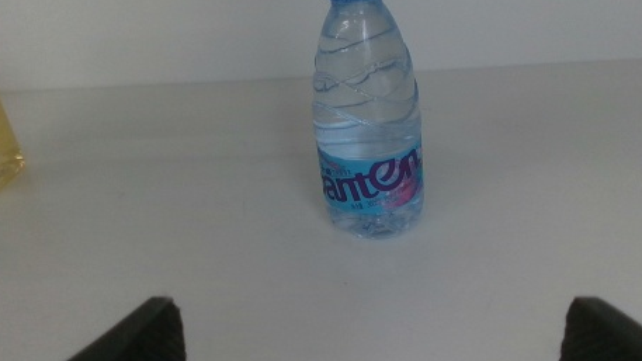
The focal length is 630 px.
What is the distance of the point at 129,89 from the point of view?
0.679 meters

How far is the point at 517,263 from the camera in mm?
374

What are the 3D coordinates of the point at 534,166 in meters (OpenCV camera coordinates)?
(0.157, -0.010, 0.462)

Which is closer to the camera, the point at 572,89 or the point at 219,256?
the point at 219,256

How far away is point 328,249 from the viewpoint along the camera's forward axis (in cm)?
40.7

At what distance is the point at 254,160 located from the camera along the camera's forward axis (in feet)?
1.707

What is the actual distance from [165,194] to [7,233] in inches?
4.41

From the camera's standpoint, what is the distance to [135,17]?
0.648m

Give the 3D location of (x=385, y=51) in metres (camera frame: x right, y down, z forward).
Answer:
(0.035, -0.070, 0.344)

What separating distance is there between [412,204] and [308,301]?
0.091 m

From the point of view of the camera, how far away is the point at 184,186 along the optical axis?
49.8cm

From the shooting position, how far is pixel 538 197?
429 mm

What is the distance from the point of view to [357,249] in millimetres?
404

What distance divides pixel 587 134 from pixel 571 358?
0.422 metres

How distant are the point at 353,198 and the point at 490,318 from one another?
0.107 m

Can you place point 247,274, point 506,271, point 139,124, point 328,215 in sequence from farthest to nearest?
point 139,124 → point 328,215 → point 247,274 → point 506,271

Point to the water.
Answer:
[368, 100]

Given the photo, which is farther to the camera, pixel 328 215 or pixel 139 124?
pixel 139 124
